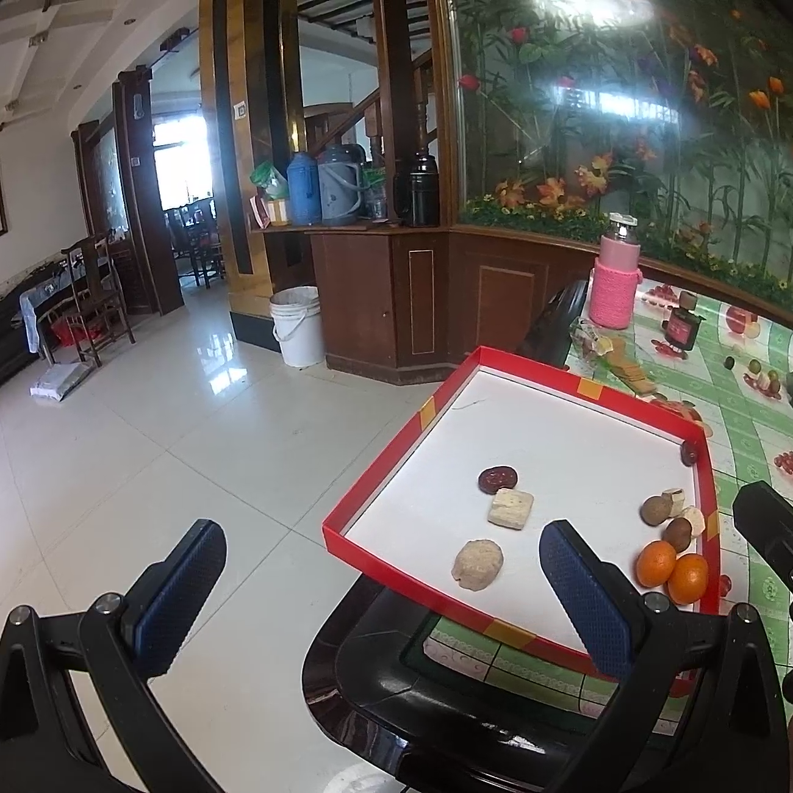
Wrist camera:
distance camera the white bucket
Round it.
185 cm
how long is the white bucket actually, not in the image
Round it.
45 cm
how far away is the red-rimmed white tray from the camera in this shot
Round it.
27 cm
